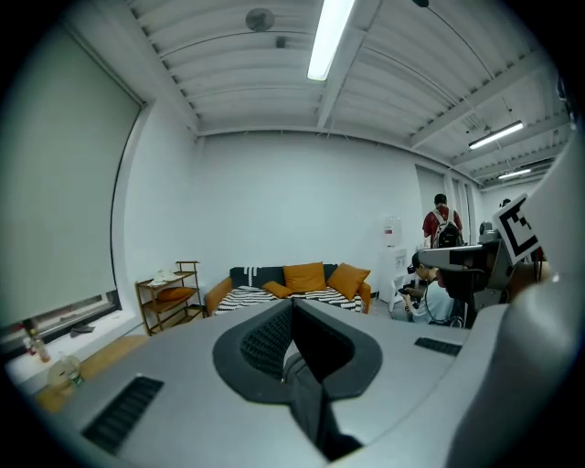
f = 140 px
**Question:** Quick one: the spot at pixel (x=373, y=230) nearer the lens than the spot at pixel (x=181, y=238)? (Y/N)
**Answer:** N

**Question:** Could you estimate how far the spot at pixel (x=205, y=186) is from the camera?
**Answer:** 2.18 m

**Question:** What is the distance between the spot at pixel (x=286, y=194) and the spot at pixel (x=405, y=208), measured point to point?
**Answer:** 2.65 m

